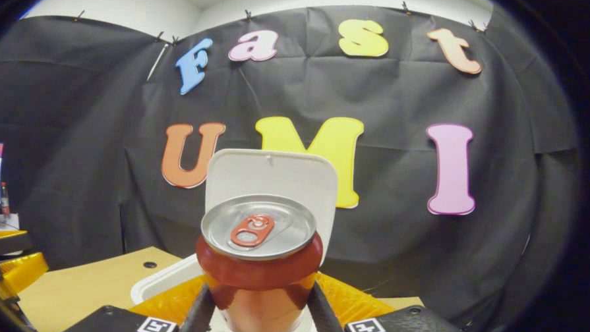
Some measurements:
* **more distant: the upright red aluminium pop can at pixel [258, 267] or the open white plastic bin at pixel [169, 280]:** open white plastic bin
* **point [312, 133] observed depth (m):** 0.66
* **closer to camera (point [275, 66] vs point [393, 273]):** point [393, 273]
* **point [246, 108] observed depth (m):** 0.75
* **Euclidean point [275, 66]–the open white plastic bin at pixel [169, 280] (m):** 0.83
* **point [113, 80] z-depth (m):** 0.75
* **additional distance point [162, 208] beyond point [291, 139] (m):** 0.11
